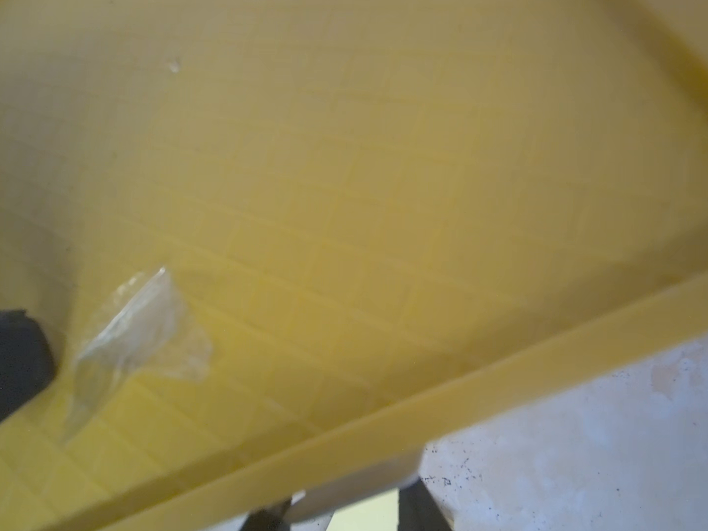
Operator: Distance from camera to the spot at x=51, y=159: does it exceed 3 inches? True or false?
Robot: true
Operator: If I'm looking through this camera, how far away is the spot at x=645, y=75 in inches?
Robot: about 2.7 inches
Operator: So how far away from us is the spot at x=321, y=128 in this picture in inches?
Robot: about 3.4 inches
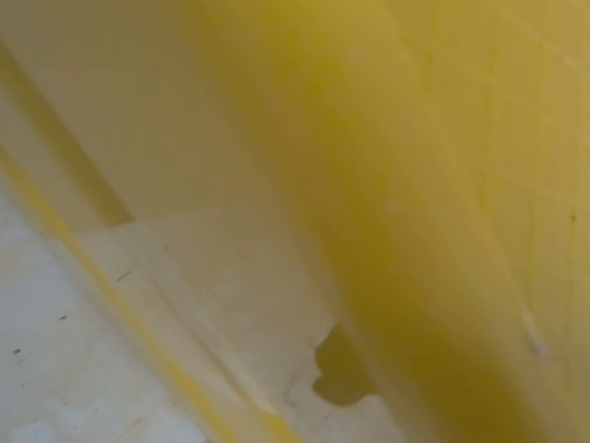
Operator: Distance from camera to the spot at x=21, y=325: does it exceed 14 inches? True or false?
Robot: false
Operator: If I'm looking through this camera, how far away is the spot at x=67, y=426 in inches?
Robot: about 9.5 inches
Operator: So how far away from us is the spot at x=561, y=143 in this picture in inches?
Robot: about 2.2 inches
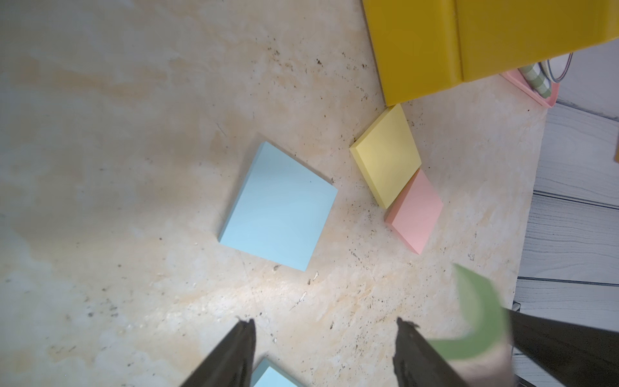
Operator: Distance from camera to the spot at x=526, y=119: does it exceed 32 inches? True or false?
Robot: false
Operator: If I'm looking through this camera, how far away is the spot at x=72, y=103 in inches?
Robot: about 4.3 inches
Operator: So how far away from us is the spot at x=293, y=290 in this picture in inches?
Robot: about 7.8 inches
